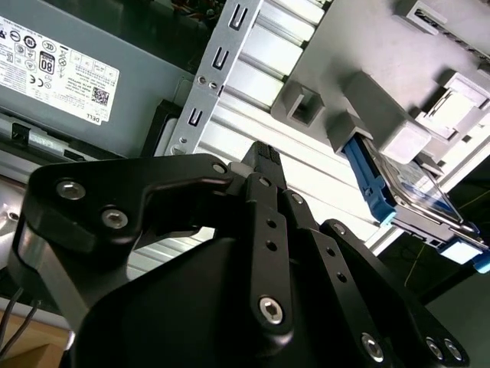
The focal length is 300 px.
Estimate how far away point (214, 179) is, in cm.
10.8
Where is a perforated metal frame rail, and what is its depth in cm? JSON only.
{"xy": [239, 15], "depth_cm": 14.9}
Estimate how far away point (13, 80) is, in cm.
18.9
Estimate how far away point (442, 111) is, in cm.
32.5
